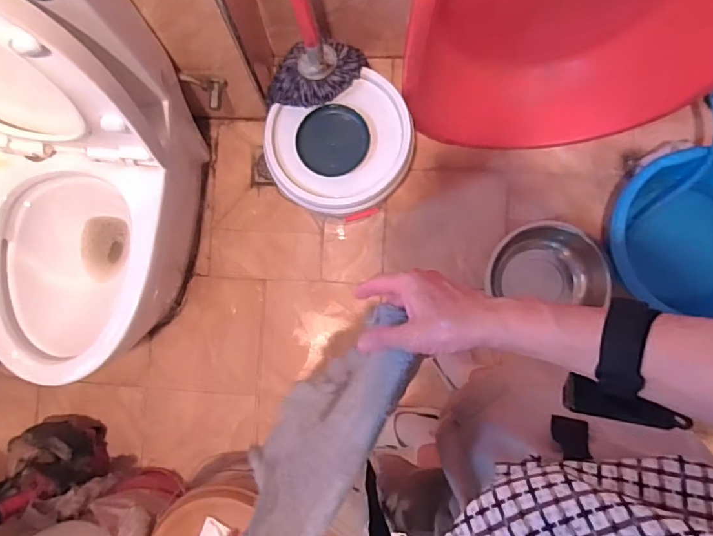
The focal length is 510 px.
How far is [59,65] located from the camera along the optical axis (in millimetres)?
663

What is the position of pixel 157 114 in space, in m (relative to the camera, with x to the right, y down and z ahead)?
(-0.387, -0.295, 0.938)

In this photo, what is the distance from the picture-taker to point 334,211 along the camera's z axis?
3.577 ft

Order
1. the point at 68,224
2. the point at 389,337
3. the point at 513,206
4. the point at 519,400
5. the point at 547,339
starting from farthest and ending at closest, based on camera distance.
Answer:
the point at 513,206 > the point at 68,224 > the point at 519,400 > the point at 389,337 > the point at 547,339

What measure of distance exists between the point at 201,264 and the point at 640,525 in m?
1.226

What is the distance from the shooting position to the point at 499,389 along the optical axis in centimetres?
67.7

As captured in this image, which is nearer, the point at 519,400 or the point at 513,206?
the point at 519,400

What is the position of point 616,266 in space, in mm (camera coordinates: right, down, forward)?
(609, -4, 1292)

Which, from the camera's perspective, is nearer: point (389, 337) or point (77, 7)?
point (389, 337)

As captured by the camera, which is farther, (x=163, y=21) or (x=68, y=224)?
(x=68, y=224)

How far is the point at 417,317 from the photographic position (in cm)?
43.0

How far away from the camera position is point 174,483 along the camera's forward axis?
48.92 inches

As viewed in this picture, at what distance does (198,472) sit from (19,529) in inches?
16.48

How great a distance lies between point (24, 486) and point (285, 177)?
0.936m

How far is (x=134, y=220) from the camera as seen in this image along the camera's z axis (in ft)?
3.146

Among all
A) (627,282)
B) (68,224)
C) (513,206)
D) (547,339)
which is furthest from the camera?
(513,206)

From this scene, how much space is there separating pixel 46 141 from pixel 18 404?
839 millimetres

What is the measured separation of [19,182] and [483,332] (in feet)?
3.221

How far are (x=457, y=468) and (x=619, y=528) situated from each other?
24.1cm

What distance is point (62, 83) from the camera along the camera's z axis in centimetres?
70.5

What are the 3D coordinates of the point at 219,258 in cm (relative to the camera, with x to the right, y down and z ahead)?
(-38.9, -2.8, 137.8)

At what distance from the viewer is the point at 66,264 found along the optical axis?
1.076 m

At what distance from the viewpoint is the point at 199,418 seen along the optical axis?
4.362 ft
